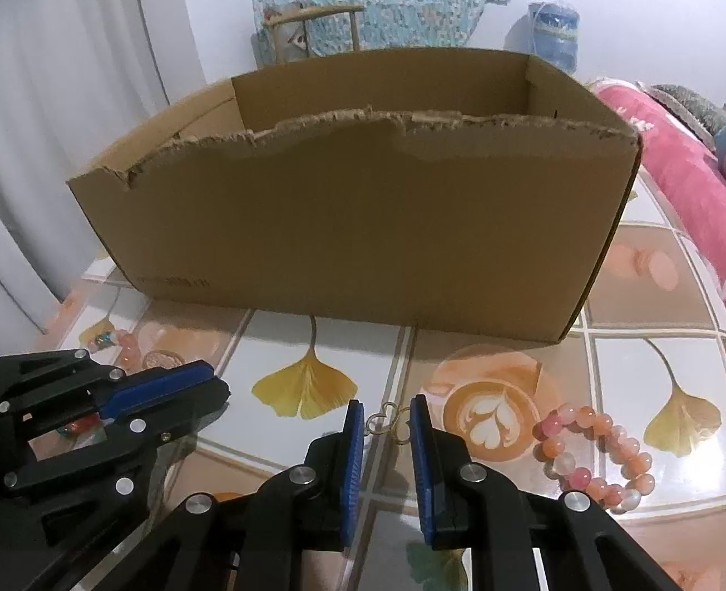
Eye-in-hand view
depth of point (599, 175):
8.7 cm
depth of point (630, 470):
10.0 cm
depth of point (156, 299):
22.6 cm
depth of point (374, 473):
12.6 cm
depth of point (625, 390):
12.6 cm
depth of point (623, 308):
15.6 cm
